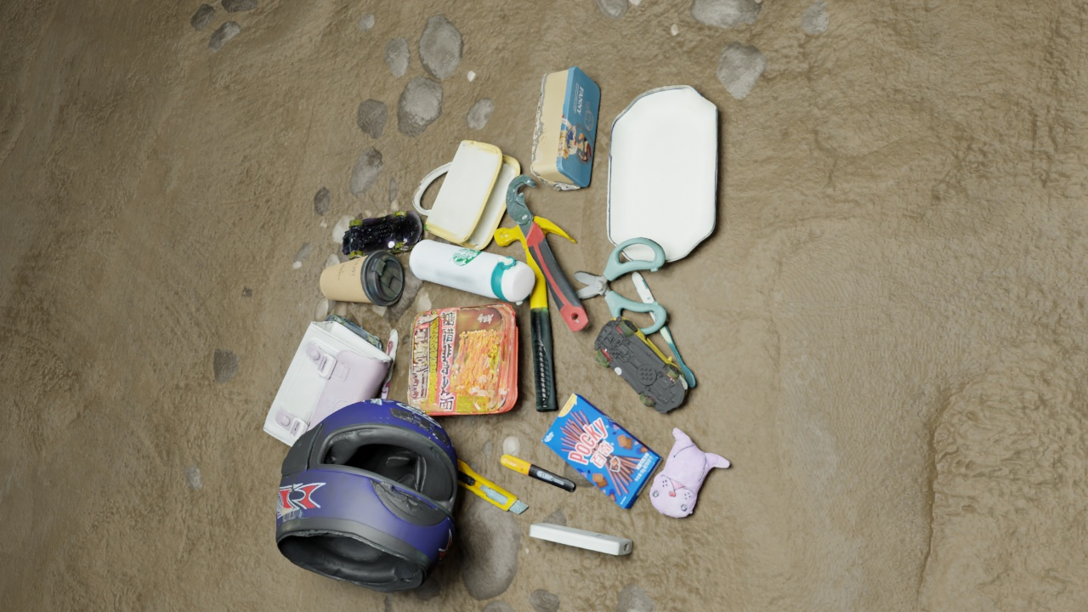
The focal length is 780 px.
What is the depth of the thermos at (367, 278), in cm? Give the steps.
Edges: (319, 278), (404, 278)
True size across the line of sight ≈ 14.2 cm
Size in the image = 404 − 319 = 85 px
Depth = focal length × true size / size in the image = 780 × 14.2 / 85 = 130.3 cm
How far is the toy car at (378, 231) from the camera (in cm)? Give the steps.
Edges: (342, 238), (423, 229)
True size across the line of sight ≈ 13.9 cm
Size in the image = √((423 − 342)² + (238 − 229)²) = 81 px
Depth = focal length × true size / size in the image = 780 × 13.9 / 81 = 133.9 cm
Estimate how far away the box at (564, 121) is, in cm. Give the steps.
Edges: (575, 66), (558, 189)
True size across the line of sight ≈ 18.7 cm
Size in the image = √((575 − 558)² + (189 − 66)²) = 124 px
Depth = focal length × true size / size in the image = 780 × 18.7 / 124 = 117.6 cm
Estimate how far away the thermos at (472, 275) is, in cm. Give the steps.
Edges: (409, 256), (534, 285)
True size across the line of sight ≈ 19.5 cm
Size in the image = √((534 − 409)² + (285 − 256)²) = 128 px
Depth = focal length × true size / size in the image = 780 × 19.5 / 128 = 118.8 cm
